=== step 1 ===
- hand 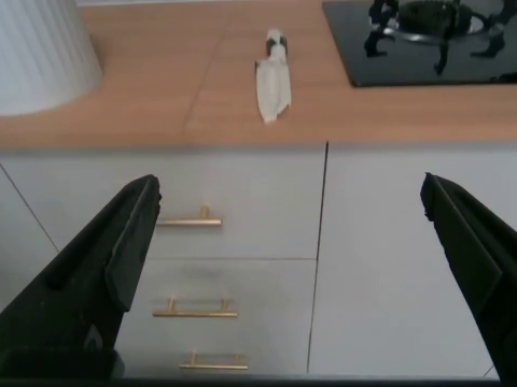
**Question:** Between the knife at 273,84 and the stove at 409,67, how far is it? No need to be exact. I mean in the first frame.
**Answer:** ~0.19 m

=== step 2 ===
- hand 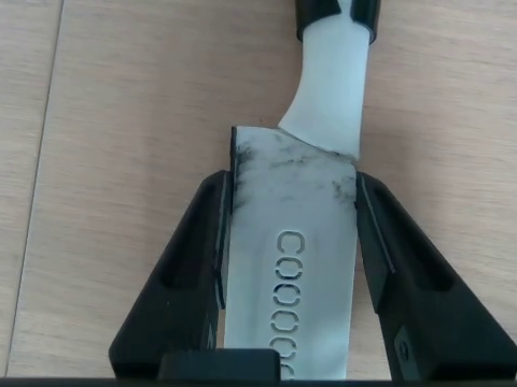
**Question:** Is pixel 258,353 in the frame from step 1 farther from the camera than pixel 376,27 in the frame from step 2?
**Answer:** yes

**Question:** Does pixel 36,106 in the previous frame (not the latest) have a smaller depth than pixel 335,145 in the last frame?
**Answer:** no

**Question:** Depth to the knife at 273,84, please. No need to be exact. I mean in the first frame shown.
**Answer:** ~0.42 m

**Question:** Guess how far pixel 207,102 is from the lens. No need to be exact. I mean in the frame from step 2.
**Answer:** ~0.15 m

